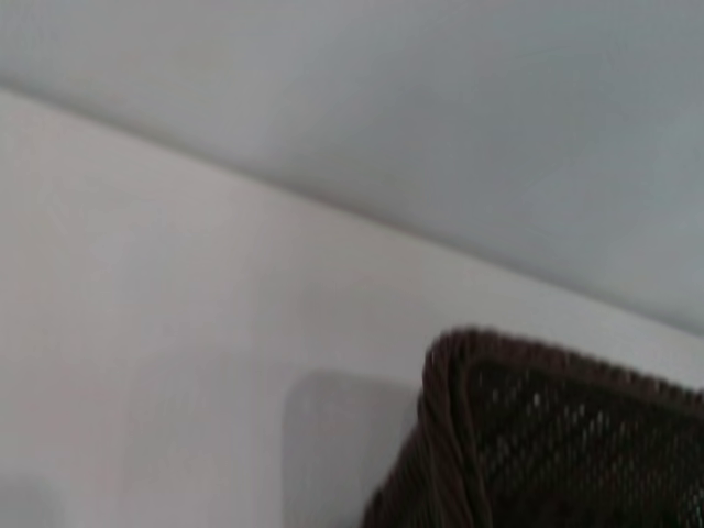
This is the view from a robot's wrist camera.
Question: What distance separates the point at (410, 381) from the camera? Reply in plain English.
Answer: Relative to the camera, the point at (410, 381) sits at a depth of 37.3cm.

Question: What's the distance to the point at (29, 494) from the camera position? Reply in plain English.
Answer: By my estimate, the point at (29, 494) is 23.8cm from the camera.

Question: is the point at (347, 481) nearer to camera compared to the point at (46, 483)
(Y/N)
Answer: N

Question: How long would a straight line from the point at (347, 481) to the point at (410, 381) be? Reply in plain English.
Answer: A string stretched from the point at (347, 481) to the point at (410, 381) would measure 8.0cm.

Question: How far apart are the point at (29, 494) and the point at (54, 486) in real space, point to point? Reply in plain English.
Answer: The segment joining the point at (29, 494) and the point at (54, 486) has a length of 0.9cm.

